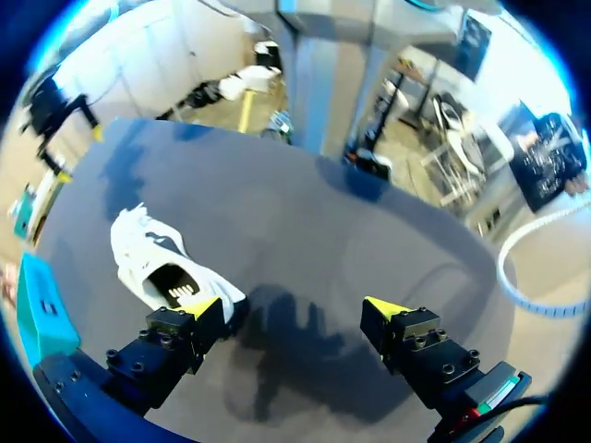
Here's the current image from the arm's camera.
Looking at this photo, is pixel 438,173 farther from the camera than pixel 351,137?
Yes.
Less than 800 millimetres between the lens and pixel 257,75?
No.
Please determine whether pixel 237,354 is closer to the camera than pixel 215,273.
Yes.
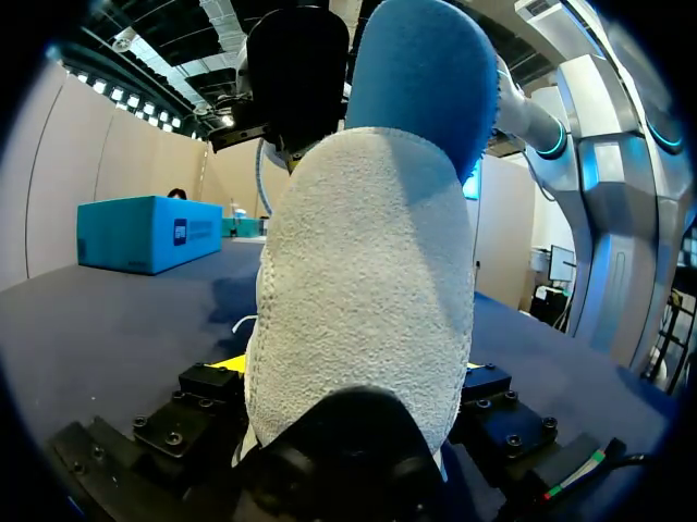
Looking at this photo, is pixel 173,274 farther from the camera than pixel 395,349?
Yes.
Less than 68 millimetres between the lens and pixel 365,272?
Yes.
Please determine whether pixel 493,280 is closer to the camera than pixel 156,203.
No.
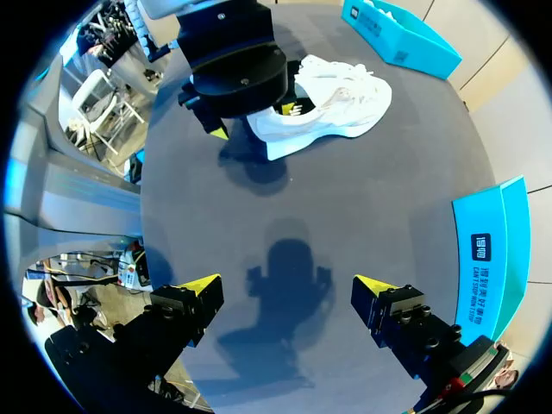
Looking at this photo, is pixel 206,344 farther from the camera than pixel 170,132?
No.
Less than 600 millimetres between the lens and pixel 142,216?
Yes.
